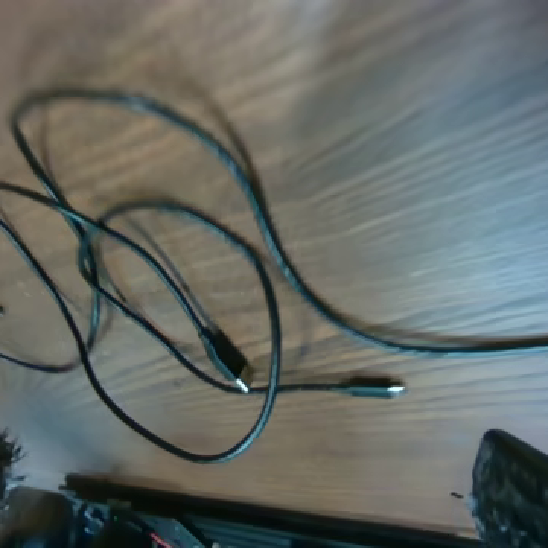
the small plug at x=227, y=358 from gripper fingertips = 21.9 centimetres
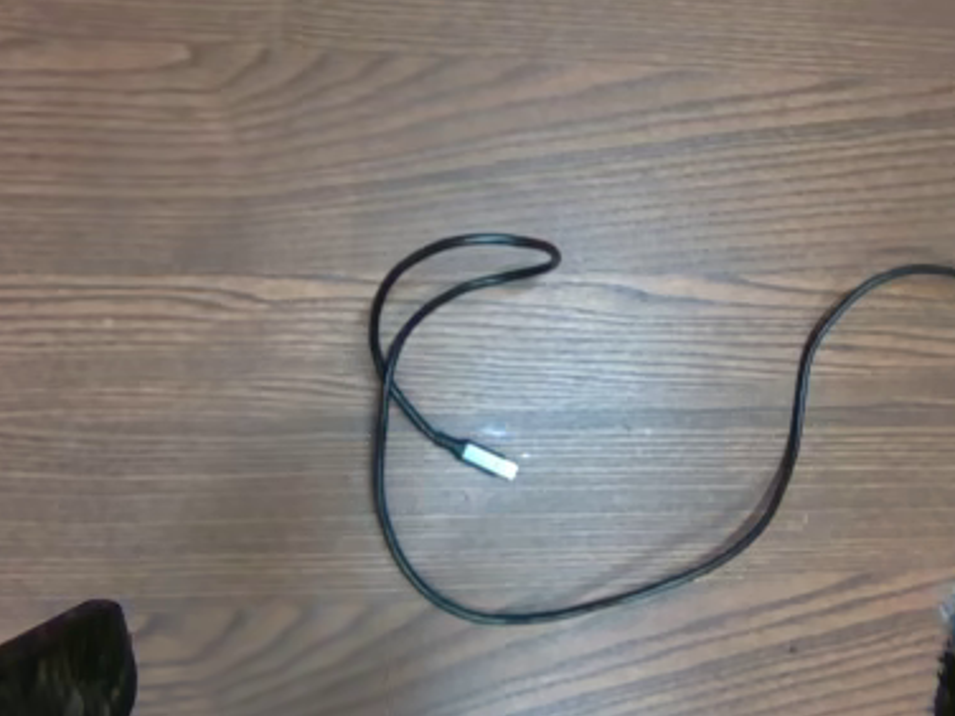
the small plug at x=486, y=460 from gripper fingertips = 32.5 centimetres
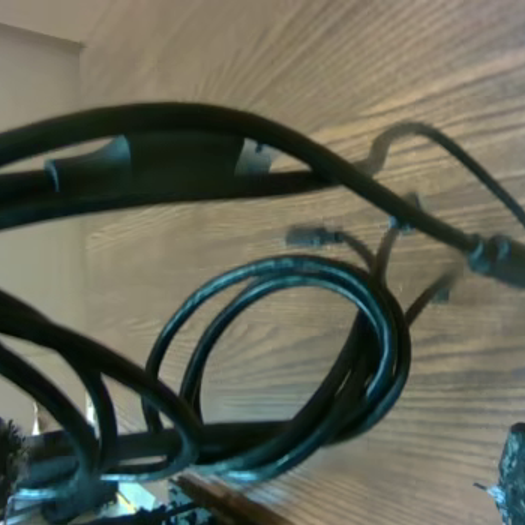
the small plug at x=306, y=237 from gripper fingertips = 33.5 centimetres
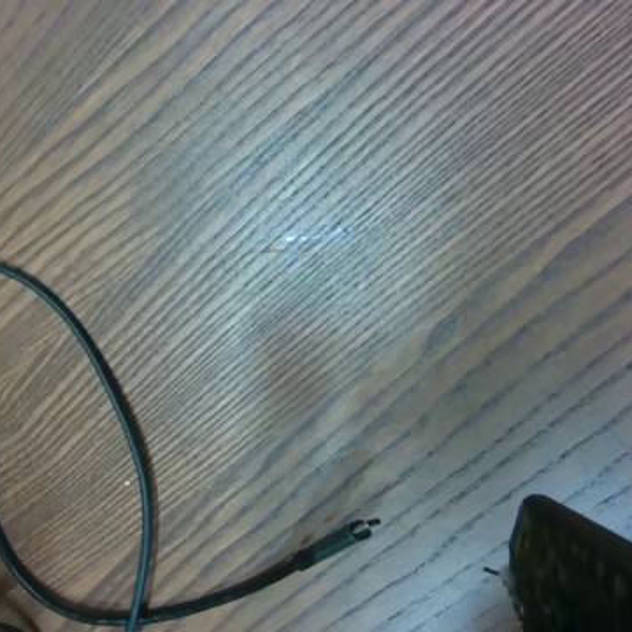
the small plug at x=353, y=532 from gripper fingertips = 14.2 centimetres
